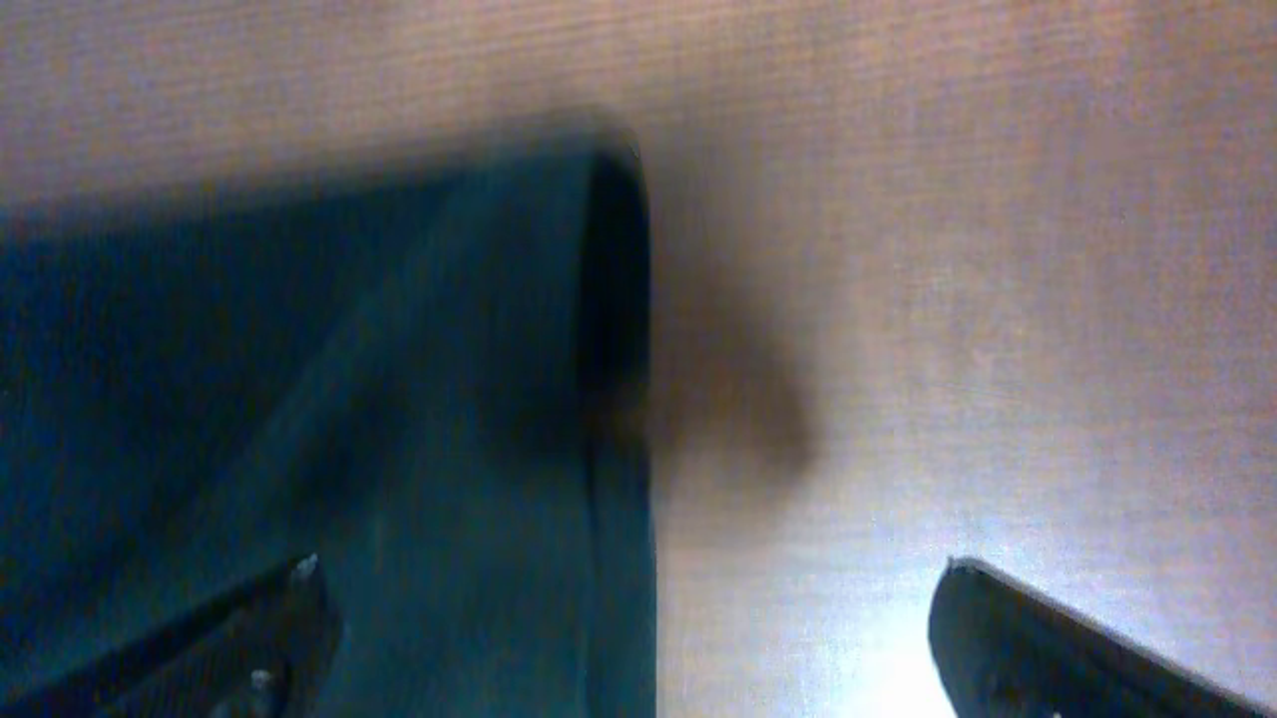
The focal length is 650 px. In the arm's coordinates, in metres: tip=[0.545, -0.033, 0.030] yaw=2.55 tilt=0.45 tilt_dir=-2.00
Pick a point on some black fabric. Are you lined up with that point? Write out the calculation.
Black fabric: at (304, 369)
Spot straight below the gripper: (645, 533)
Error right in the picture ≈ -0.072 m
Error up in the picture ≈ 0.032 m
Picture right, in the arm's axes = (cos(yaw), sin(yaw)) = (cos(2.55), sin(2.55)) = (-0.830, 0.558)
Picture up, in the arm's axes = (-sin(yaw), cos(yaw)) = (-0.558, -0.830)
Move = error right × picture right + error up × picture up = -0.072 × (-0.830, 0.558) + 0.032 × (-0.558, -0.830) = (0.042, -0.067) m
New position = tip + move = (0.545, -0.033) + (0.042, -0.067) = (0.587, -0.100) m
Length of the move = √(0.042² + (-0.067)²) = 0.079 m
Lined up (within 0.02 m)? 0.079 ≥ 0.02, so no
